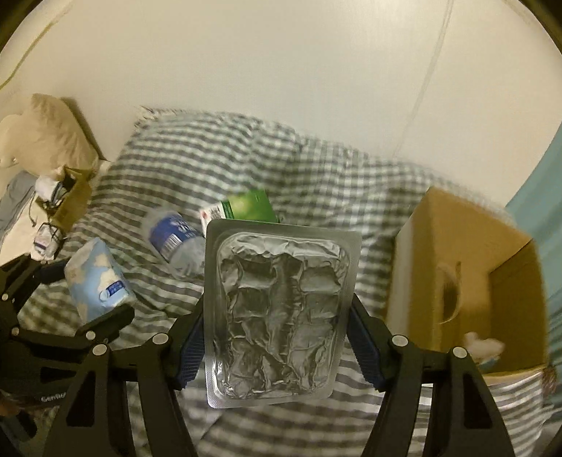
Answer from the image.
The actual distance between pixel column 206, row 95 and pixel column 285, row 309 is close to 42 cm.
The image puts pixel column 379, row 148 at a depth of 36 cm.
Pixel column 221, row 195 sits 31 cm from the camera.
